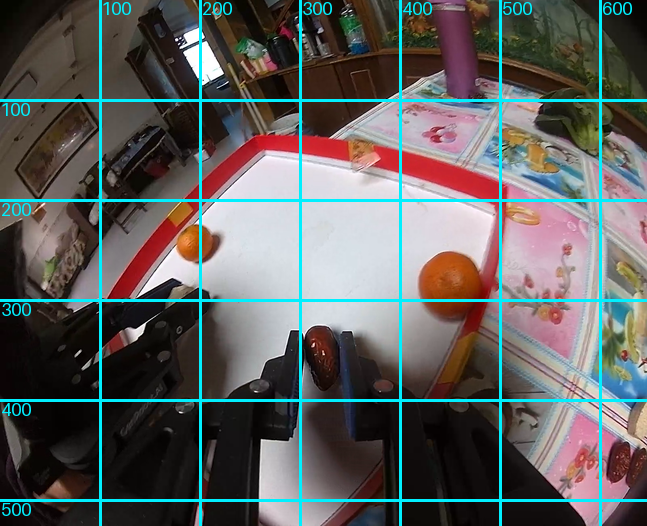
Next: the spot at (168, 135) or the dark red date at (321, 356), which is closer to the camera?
The dark red date at (321, 356)
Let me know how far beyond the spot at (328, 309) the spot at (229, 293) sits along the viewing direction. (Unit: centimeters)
About 2.5 cm
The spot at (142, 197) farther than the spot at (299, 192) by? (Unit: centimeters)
About 262.0 cm
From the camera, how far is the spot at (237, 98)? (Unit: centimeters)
About 159.7 cm
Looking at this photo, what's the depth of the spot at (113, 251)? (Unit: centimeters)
About 221.5 cm
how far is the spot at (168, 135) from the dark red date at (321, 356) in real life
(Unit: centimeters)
About 369.0 cm
